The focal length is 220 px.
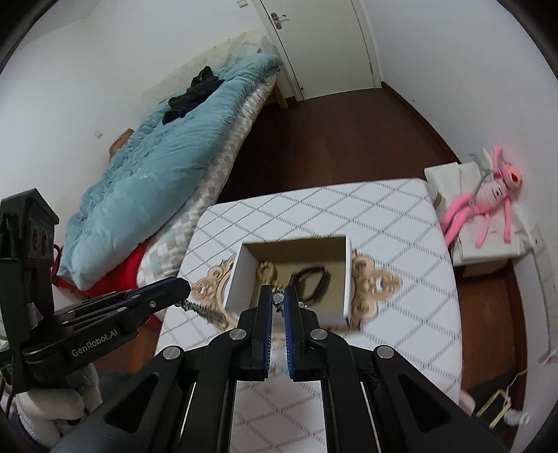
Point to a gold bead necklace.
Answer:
[267,270]

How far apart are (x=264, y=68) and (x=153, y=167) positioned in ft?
4.071

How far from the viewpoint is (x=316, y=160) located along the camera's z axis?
123.8cm

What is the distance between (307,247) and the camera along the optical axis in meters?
0.339

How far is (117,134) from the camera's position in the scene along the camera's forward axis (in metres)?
1.561

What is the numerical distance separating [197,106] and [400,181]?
131.6 centimetres

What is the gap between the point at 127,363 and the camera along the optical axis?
2.813 ft

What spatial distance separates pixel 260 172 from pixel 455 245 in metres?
1.176

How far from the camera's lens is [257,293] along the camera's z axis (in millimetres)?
370

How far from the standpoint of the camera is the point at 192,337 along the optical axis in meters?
0.365

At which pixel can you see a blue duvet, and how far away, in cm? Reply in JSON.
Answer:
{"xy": [157, 167], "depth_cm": 54.6}

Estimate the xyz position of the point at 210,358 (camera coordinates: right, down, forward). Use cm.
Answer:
(-2.2, 4.0, 6.1)

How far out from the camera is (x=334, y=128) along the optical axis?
4.559ft

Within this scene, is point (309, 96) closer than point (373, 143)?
No

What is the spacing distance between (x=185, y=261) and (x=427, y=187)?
23.32 inches

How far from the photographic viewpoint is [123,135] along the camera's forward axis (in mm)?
1506

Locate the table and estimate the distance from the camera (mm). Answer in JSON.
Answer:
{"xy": [384, 227], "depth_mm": 357}

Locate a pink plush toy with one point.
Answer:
[488,202]

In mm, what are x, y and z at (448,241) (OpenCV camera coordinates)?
(524, 13, 506)

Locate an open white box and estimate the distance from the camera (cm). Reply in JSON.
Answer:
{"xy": [234, 275], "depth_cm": 33.0}

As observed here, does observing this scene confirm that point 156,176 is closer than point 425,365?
No

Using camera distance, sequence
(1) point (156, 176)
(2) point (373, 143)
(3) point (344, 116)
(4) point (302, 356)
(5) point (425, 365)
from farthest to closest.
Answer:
(3) point (344, 116), (2) point (373, 143), (1) point (156, 176), (5) point (425, 365), (4) point (302, 356)

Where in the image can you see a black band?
(314, 279)
